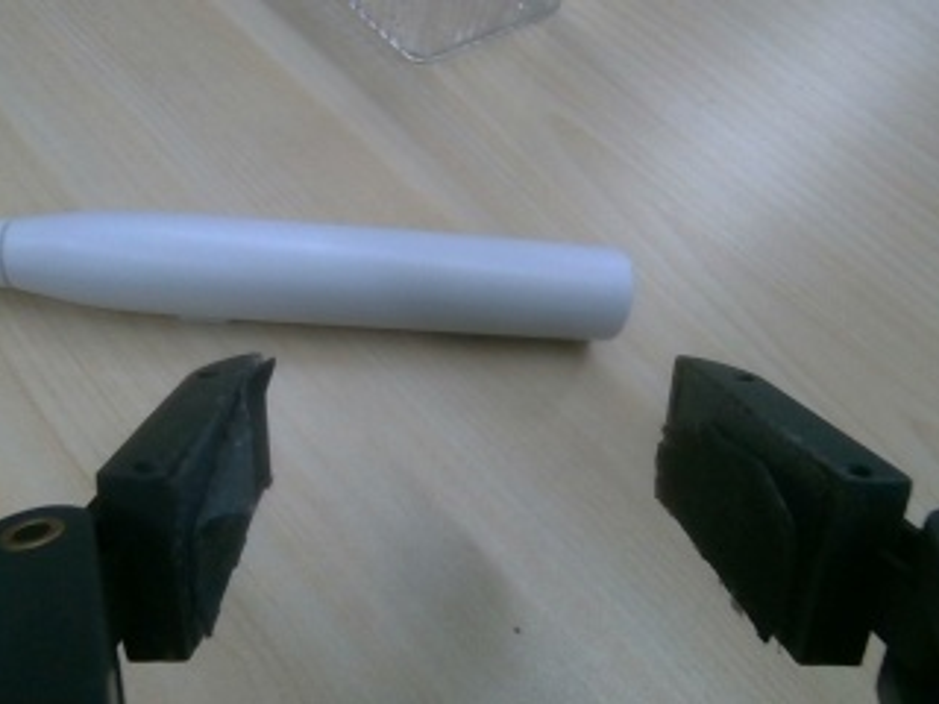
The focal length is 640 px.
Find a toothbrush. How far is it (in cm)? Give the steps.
Pixel: (203, 268)
Edge pixels: (206, 319), (211, 219)
Apparent span = √((211 − 206)² + (319 − 219)²) = 100 px
True span ≈ 2.4 cm
Depth = focal length × true span / apparent span = 640 × 2.4 / 100 = 15.4 cm
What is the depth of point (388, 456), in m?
0.157
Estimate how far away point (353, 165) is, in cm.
19.7
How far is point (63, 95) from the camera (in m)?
0.190
